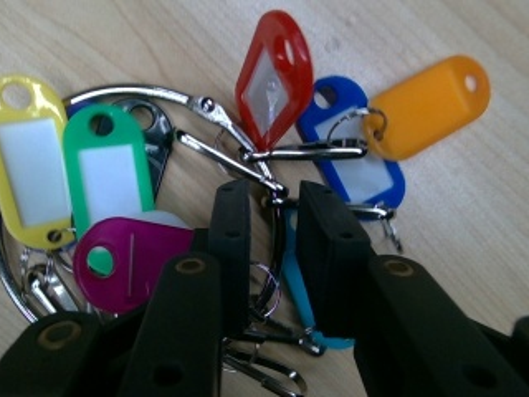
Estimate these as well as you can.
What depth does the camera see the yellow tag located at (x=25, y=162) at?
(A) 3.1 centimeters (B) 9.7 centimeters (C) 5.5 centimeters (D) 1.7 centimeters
(B) 9.7 centimeters
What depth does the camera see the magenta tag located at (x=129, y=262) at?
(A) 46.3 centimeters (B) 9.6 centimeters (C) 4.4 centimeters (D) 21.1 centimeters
(B) 9.6 centimeters
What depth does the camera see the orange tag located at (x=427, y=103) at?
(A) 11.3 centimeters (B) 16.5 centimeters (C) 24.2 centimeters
(A) 11.3 centimeters
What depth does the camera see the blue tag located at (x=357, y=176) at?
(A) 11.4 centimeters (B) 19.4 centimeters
(A) 11.4 centimeters
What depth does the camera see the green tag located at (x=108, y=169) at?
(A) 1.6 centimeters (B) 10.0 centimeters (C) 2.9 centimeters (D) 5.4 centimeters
(B) 10.0 centimeters
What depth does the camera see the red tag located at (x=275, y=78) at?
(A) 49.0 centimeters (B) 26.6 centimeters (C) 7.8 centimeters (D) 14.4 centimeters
(C) 7.8 centimeters
